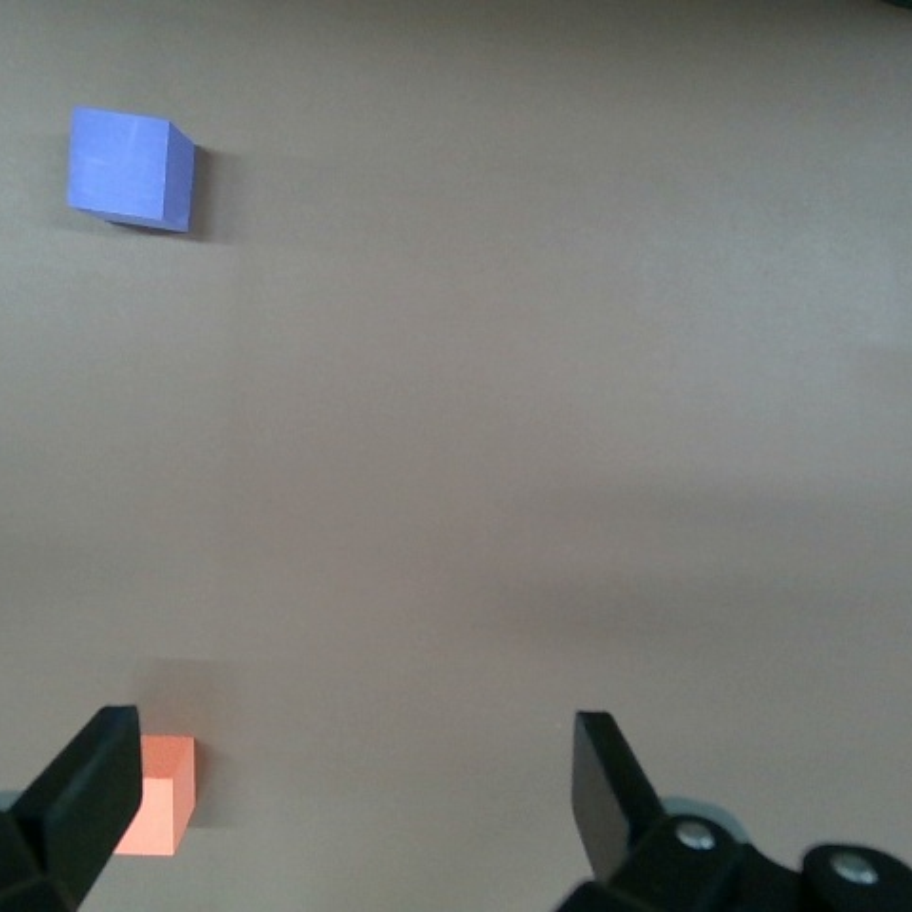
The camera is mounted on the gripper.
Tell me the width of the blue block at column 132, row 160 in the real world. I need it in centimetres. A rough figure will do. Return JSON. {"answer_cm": 7}
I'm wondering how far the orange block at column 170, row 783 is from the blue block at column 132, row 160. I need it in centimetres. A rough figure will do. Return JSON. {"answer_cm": 43}
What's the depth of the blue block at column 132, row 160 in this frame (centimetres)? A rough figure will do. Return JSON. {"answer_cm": 45}
